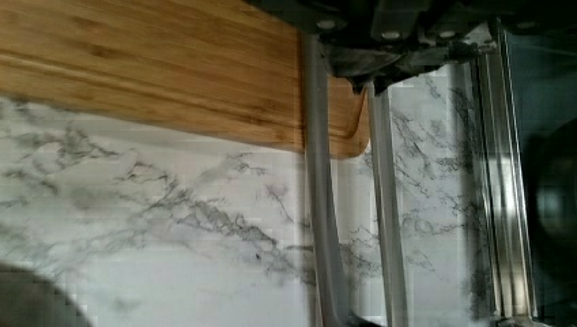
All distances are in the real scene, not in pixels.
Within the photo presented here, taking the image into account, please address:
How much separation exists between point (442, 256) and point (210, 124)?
24.8cm

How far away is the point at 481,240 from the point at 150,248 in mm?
310

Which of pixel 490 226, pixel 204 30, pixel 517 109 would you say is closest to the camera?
pixel 204 30

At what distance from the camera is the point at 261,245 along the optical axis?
31.7 centimetres

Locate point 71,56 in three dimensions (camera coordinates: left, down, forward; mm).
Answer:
(138, -63, 261)

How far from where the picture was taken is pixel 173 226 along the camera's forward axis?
0.29m

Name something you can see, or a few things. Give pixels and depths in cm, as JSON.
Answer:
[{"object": "handle", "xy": [320, 205], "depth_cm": 30.3}]

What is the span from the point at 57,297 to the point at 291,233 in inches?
6.35

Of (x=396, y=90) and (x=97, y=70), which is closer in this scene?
(x=97, y=70)

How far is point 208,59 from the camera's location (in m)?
0.30

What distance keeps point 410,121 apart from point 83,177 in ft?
0.91

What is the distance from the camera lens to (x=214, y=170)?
0.31 meters

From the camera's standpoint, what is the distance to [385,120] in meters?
0.28

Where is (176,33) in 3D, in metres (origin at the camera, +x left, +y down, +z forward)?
(0.082, -0.086, 0.289)

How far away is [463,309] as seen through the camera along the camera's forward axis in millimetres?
395

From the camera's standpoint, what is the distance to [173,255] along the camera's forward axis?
28.9 centimetres

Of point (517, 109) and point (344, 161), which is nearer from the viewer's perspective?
point (344, 161)

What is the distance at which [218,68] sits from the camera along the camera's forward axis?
30.0 cm
